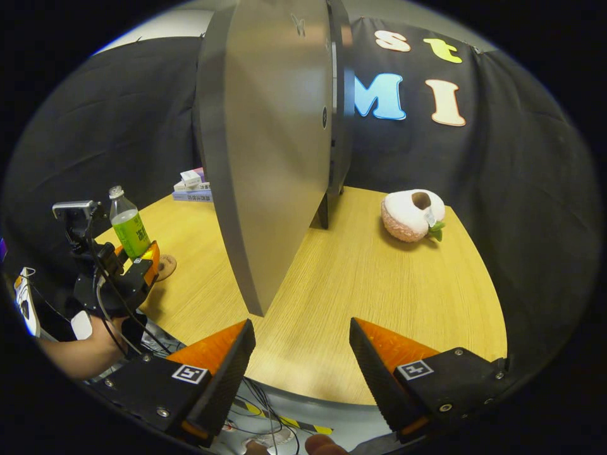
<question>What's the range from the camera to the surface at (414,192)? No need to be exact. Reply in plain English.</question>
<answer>That's 0.44 metres.</answer>
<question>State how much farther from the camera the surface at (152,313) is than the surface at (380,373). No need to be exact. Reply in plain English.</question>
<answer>by 0.18 metres</answer>
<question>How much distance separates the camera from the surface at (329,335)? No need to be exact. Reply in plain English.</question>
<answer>It's about 0.25 metres away.</answer>
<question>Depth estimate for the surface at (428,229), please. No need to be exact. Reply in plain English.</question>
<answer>Roughly 0.42 metres from the viewpoint.</answer>
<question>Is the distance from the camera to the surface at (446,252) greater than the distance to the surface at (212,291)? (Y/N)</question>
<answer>Y</answer>
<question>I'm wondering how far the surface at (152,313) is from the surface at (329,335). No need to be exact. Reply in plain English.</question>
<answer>My estimate is 0.31 metres.</answer>
